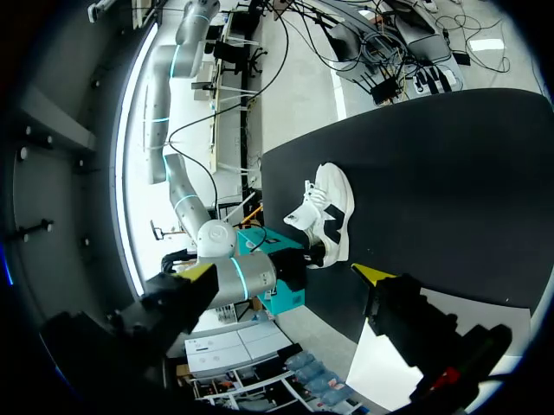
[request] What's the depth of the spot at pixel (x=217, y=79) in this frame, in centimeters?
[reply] 257.1 cm.
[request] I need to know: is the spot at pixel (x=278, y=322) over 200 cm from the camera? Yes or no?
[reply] Yes.
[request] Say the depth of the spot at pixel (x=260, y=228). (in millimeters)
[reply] 984 mm.
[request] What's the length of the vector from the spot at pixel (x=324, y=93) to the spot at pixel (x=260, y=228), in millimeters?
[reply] 1383 mm.
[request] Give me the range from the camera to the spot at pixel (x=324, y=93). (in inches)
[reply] 58.1 in.
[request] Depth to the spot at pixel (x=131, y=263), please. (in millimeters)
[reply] 2261 mm.
